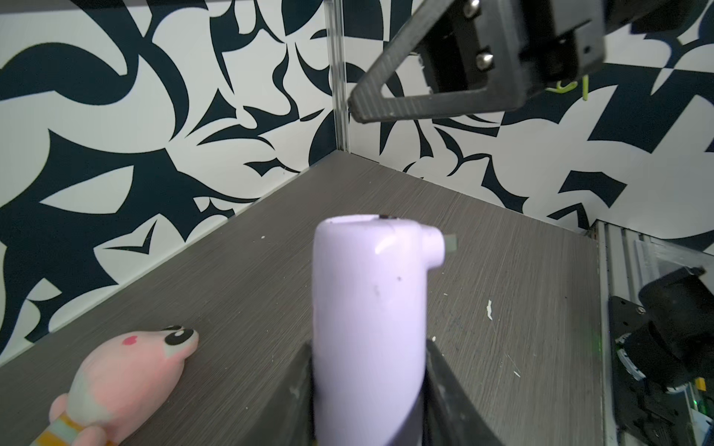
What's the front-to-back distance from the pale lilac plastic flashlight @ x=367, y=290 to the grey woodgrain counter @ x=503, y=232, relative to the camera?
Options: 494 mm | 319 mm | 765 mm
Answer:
494 mm
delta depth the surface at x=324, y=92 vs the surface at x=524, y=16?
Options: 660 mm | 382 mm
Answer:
660 mm
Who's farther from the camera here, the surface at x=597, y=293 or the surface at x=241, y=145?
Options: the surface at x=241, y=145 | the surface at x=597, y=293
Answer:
the surface at x=241, y=145
